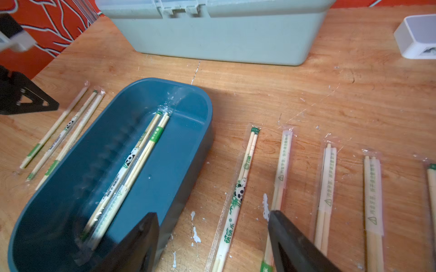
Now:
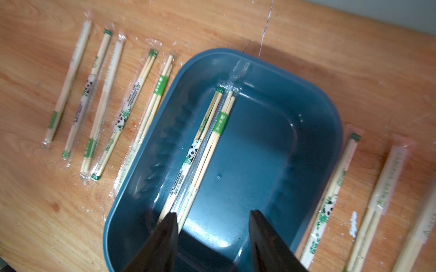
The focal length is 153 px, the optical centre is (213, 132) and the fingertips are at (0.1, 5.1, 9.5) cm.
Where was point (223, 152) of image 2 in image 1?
[156, 156]
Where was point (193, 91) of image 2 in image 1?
[136, 112]
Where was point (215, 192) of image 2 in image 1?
[143, 191]
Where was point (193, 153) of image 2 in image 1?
[130, 158]
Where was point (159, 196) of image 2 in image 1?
[92, 200]
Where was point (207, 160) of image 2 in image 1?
[141, 162]
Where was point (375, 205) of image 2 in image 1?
[277, 182]
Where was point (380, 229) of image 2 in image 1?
[290, 208]
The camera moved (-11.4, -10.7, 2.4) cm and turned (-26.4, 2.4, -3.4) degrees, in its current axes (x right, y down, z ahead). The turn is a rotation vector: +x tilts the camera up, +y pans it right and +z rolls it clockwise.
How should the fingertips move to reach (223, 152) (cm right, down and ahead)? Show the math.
Match in image 1: (156, 156)
Lens distortion: small
With the camera's turn undone = (156, 156) rotated by (26.4, -2.4, 3.4) degrees = (147, 80)
Parallax in x = 147 - 223 = -76 px
Pixels from centre = 147 - 213 = -66 px
Depth = (focal length × move right - pixels from centre × move ahead) / parallax = (153 × (-11.4) - (-66) × 2.4) / (-76) = (-1744.2 - (-158.4)) / (-76) = -1585.8 / (-76) = 20.9 cm
Right of the camera = (x - centre x) × depth / focal length = (223 - 213) × 20.9 / 153 = 1.4 cm
Down from the camera = (y - centre y) × depth / focal length = (152 - 132) × 20.9 / 153 = 2.7 cm
Offset = (right, down, depth) - fingertips = (1.4, 2.7, 20.9) - (0.1, 5.1, 9.5) = (1.3, -2.4, 11.4) cm
Between the fingers? no
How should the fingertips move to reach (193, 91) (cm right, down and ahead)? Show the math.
Match in image 1: (136, 112)
Lens distortion: small
With the camera's turn undone = (136, 112) rotated by (26.4, -2.4, 3.4) degrees = (115, 21)
Parallax in x = 115 - 193 = -78 px
Pixels from centre = 115 - 213 = -98 px
Depth = (focal length × move right - pixels from centre × move ahead) / parallax = (153 × (-11.4) - (-98) × 2.4) / (-78) = (-1744.2 - (-235.2)) / (-78) = -1509 / (-78) = 19.3 cm
Right of the camera ≈ -2.5 cm
Down from the camera ≈ -4.8 cm
Offset = (right, down, depth) - fingertips = (-2.5, -4.8, 19.3) - (0.1, 5.1, 9.5) = (-2.6, -9.9, 9.8) cm
Between the fingers? no
